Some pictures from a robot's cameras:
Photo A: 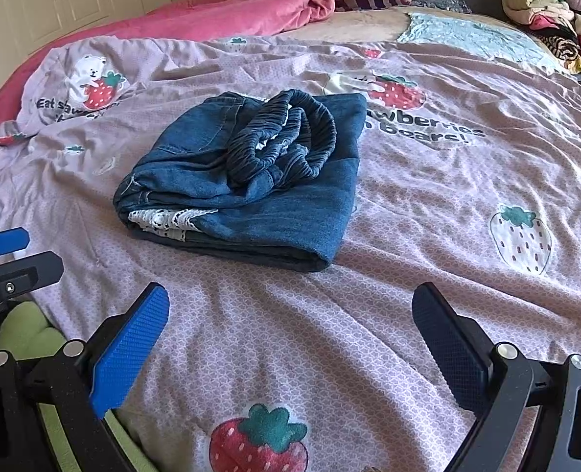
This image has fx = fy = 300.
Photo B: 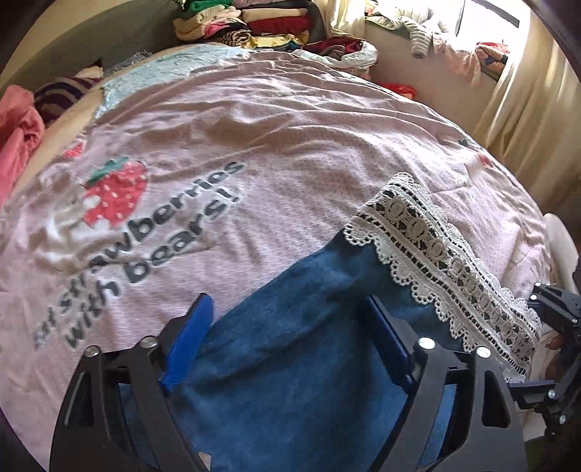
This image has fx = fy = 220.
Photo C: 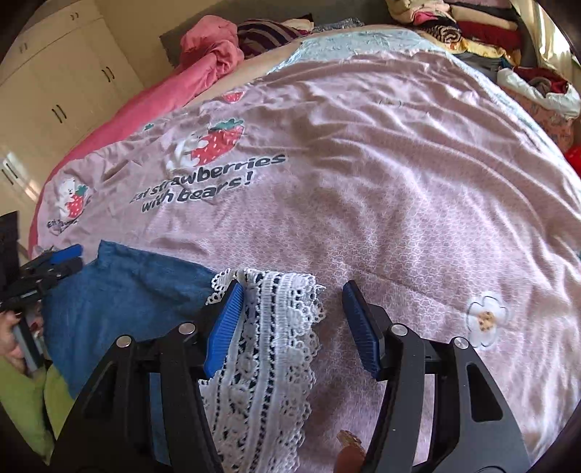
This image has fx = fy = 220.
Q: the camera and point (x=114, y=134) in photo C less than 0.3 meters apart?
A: no
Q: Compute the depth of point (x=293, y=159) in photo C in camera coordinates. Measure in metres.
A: 0.224
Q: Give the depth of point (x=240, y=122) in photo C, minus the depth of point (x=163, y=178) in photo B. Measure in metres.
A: 0.138
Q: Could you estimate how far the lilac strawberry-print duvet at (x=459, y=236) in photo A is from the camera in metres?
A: 0.194
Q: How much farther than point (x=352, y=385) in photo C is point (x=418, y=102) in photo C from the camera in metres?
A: 0.127
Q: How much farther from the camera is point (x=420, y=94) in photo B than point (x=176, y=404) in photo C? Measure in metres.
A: 0.984
